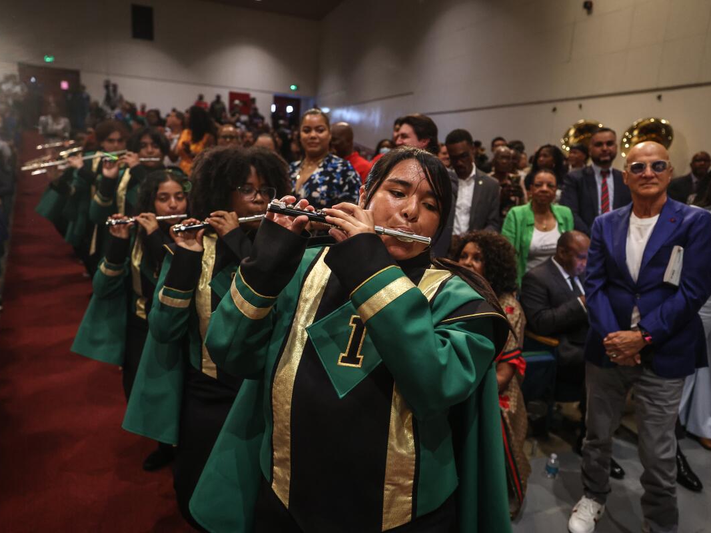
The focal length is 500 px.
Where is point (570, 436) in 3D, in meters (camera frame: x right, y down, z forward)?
(1.48, 1.17, 3.43)

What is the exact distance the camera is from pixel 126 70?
17503 mm

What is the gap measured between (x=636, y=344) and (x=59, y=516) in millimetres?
2842

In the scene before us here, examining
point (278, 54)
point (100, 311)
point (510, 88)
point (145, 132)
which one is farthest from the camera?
point (278, 54)

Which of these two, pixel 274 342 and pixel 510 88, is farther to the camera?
pixel 510 88

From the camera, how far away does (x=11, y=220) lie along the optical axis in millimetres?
8137

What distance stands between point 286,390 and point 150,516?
74.5 inches

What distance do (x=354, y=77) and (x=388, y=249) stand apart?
56.8ft

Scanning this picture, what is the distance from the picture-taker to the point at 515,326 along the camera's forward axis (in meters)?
2.70

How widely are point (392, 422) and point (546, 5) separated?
30.9 feet

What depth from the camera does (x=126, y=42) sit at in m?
17.3

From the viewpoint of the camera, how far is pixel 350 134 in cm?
432

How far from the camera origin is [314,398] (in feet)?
3.59

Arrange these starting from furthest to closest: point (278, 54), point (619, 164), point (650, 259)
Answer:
point (278, 54)
point (619, 164)
point (650, 259)

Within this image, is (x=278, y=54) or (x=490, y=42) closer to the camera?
(x=490, y=42)

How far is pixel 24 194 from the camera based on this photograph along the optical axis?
9444 mm

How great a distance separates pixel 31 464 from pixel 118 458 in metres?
0.45

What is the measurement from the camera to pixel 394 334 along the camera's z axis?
950 millimetres

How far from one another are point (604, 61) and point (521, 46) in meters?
2.19

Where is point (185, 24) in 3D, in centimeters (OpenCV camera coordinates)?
(-604, -862, 1814)

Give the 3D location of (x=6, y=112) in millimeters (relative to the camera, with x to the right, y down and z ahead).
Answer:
(-6667, -2937, 9835)

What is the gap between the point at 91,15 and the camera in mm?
16552

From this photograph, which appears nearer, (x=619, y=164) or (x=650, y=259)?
(x=650, y=259)
